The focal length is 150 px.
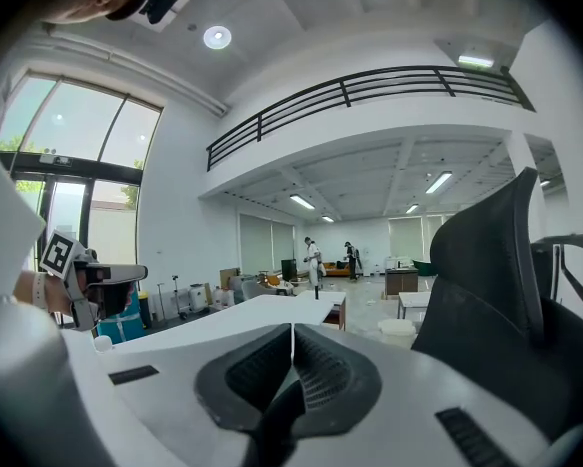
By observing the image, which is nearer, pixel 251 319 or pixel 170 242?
pixel 251 319

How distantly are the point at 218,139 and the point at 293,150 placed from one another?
216.1 centimetres

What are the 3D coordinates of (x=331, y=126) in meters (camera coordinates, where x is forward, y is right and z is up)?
(1.595, 0.463, 1.287)

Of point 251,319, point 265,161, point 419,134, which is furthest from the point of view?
point 265,161

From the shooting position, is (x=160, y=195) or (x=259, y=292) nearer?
(x=259, y=292)

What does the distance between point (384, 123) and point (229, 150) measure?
277.9 cm

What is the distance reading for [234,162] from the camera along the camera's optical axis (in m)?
2.37

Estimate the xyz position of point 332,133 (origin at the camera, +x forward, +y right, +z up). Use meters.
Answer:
(1.591, 0.468, 1.183)

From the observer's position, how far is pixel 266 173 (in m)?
2.79

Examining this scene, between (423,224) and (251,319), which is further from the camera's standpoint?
(423,224)

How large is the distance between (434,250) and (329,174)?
2.97 meters

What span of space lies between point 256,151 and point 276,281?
12.420 feet

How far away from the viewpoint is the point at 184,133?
8.627 ft

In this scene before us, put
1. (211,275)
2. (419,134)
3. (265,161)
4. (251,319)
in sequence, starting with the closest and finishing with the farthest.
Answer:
(251,319) → (419,134) → (265,161) → (211,275)

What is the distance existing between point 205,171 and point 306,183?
2.29 metres

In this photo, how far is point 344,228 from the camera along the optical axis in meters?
5.31

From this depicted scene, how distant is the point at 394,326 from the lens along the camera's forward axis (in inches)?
36.88

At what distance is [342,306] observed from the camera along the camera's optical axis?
161.5 cm

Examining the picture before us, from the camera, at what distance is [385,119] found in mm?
1295

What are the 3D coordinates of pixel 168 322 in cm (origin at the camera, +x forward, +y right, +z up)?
(184.7, -205.0, -141.1)

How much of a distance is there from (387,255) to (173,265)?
584.1 centimetres

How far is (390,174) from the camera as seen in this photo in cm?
273.2

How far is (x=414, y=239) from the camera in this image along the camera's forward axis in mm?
4140
